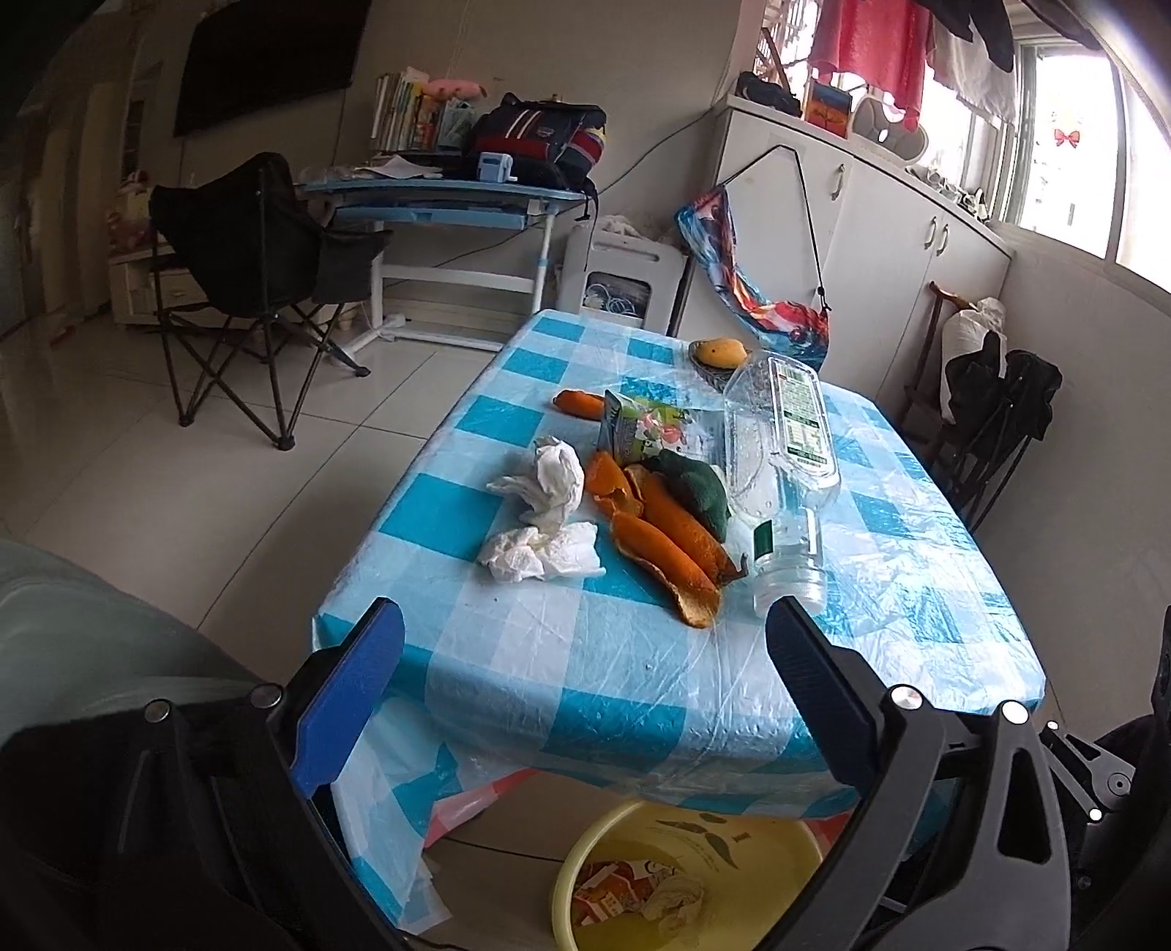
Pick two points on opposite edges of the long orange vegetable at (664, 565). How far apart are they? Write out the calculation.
True size ≈ 7.6 cm
Opposite edges: (616, 513), (714, 618)
Size in the image = √((714 - 616)² + (618 - 513)²) = 144 px
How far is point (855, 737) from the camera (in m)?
0.061
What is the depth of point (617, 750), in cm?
16.7
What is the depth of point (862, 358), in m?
1.285
